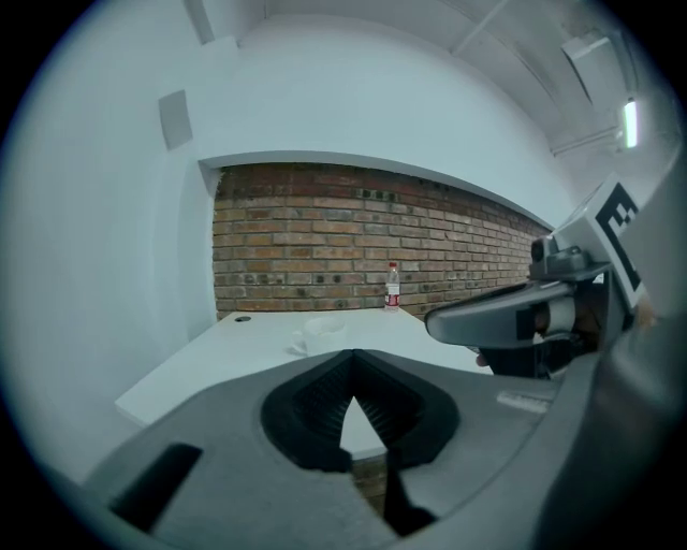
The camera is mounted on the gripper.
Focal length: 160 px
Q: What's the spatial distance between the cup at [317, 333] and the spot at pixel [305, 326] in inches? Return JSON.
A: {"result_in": 2.4}
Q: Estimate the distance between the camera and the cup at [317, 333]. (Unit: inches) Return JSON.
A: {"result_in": 12.8}
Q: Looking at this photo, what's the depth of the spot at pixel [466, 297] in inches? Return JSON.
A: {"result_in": 34.4}
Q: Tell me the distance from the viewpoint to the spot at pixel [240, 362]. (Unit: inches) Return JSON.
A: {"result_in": 12.5}
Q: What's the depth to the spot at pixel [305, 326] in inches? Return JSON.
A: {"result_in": 14.7}
